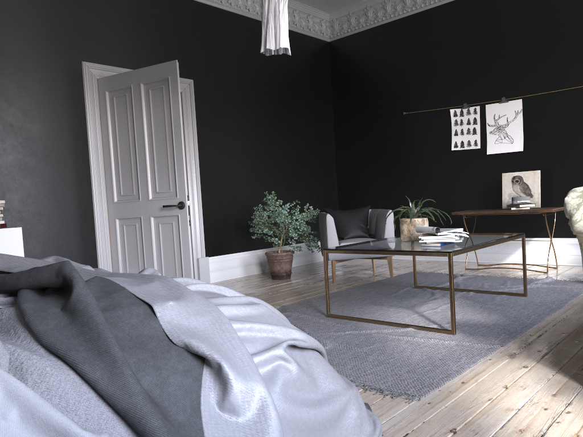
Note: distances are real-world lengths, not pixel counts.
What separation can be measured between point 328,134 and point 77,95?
4.11 m

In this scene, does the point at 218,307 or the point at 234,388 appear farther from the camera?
the point at 218,307

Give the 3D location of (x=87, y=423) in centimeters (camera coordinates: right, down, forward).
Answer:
(-47, 45, 116)

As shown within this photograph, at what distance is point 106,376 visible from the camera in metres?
1.21

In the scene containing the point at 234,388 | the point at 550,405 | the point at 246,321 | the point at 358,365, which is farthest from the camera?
the point at 358,365

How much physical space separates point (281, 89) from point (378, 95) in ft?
4.92

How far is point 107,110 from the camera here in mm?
5284

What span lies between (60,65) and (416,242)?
3.87 m

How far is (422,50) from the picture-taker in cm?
713

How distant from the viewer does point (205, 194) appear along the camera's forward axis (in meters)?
6.35

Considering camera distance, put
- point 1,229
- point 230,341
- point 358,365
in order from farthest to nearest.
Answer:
point 1,229 → point 358,365 → point 230,341

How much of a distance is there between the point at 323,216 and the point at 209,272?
162 centimetres

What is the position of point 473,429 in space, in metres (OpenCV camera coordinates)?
(0.73, 0.81, 2.03)

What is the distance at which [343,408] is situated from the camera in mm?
1646

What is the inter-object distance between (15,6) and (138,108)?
141 centimetres

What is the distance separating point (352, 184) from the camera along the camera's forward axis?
8.13 meters

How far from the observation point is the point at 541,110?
614cm

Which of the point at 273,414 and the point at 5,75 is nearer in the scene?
the point at 273,414

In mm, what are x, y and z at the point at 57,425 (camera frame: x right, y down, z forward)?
(-503, 424, 1084)

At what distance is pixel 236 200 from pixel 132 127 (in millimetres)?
1913

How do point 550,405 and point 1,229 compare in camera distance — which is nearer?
point 550,405

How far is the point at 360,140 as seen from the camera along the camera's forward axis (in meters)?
7.96

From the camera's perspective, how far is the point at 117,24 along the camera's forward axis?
5.50 meters
